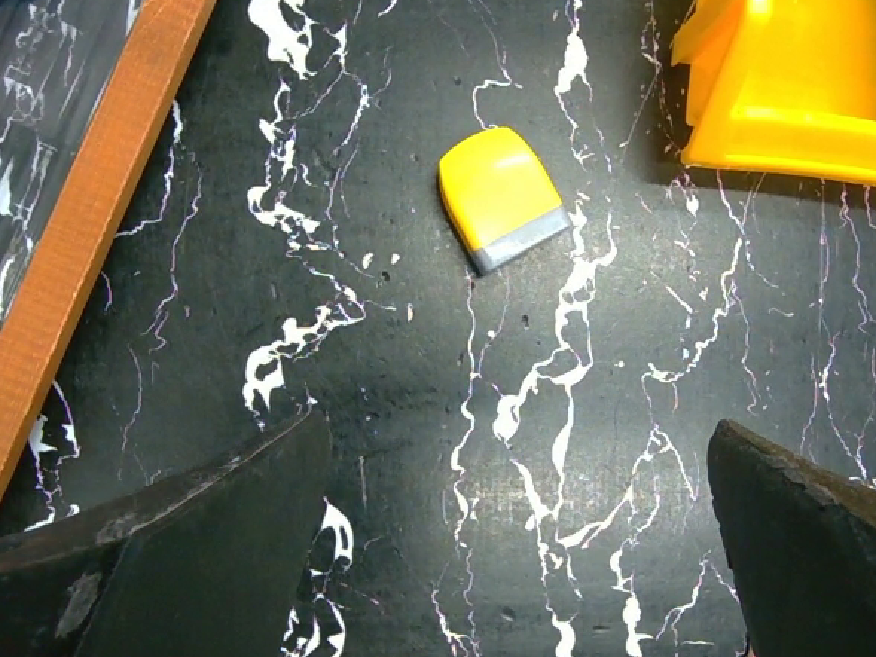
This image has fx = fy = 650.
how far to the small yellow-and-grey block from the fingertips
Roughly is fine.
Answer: About 14 cm.
